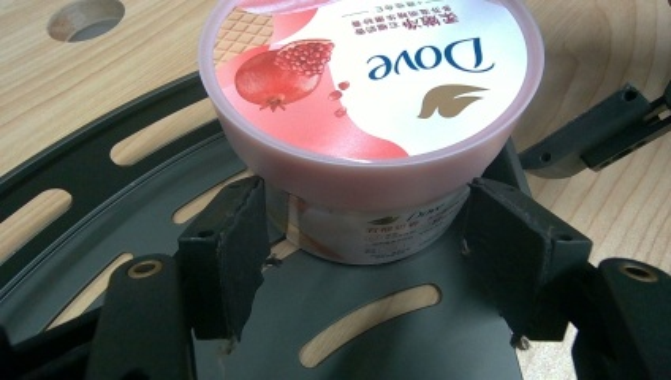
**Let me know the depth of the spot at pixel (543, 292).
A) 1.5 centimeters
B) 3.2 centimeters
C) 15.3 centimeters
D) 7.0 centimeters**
D

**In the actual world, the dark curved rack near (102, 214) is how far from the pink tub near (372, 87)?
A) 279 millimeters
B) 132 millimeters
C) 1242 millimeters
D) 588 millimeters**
B

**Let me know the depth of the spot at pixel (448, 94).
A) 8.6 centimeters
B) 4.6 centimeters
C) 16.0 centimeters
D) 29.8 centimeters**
A

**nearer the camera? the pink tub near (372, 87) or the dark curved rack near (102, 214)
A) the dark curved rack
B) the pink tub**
B

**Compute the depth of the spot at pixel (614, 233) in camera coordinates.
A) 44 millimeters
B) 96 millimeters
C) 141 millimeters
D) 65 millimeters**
C

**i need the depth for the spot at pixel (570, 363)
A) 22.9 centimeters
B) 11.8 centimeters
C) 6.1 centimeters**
B

